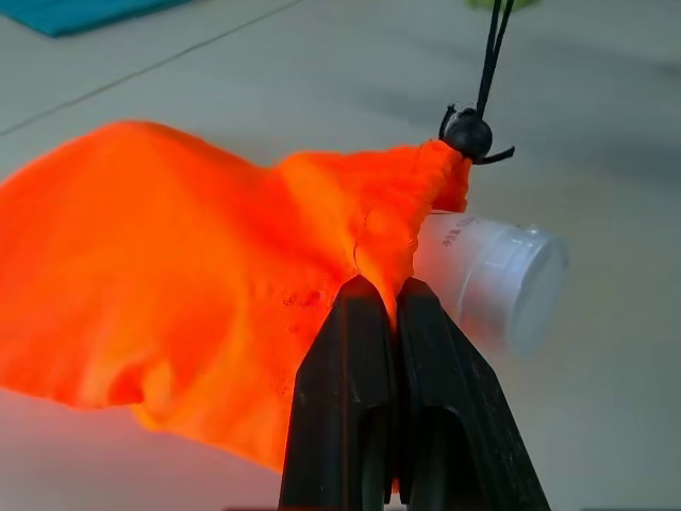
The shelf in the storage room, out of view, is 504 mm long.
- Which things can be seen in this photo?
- An orange drawstring bag, a black cord with a toggle, a translucent white container, black gripper jaws, a teal item and a bit of something green on a pale surface.
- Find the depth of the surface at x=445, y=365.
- 2.6 inches
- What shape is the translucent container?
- Roughly cylindrical
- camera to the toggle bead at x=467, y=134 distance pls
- 5.2 inches
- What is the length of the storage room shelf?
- 504 mm
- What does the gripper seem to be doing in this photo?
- Gripping a piece of fabric
